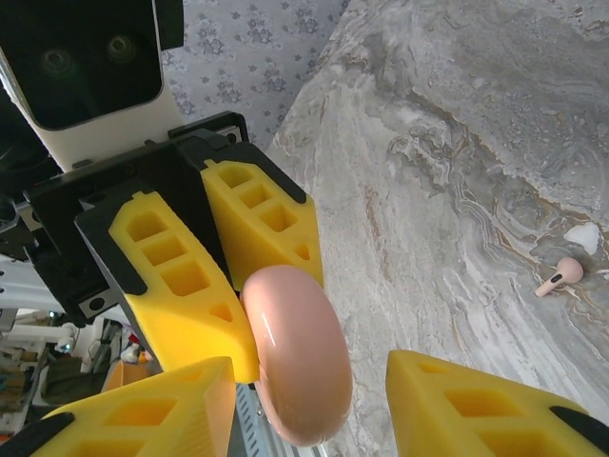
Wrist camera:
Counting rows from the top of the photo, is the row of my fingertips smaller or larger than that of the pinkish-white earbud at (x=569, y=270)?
larger

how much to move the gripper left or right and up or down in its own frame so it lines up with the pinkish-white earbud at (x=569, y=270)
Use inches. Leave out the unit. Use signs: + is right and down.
(+6.5, +2.0)

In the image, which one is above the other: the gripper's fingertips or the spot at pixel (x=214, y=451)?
the gripper's fingertips

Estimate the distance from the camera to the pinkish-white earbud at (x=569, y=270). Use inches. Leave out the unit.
9.2

